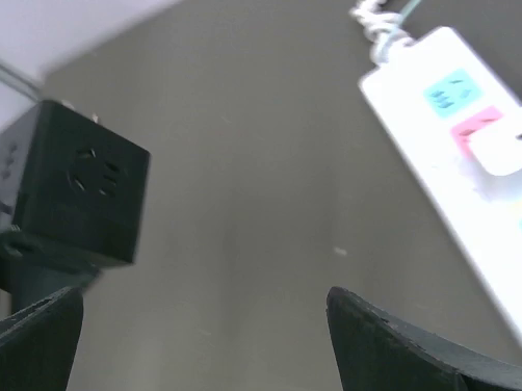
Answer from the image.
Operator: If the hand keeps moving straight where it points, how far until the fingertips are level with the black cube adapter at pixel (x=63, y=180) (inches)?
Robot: About 1.9 in along the axis.
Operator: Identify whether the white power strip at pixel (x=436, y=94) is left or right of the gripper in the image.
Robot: Easy: right.
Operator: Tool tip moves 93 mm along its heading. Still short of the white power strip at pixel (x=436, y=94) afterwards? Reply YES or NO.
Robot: YES
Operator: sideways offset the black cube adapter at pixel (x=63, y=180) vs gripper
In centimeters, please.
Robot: 5.9 cm to the left, roughly.
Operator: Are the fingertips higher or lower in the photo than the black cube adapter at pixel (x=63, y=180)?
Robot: In the photo, the fingertips appear lower than the black cube adapter at pixel (x=63, y=180).
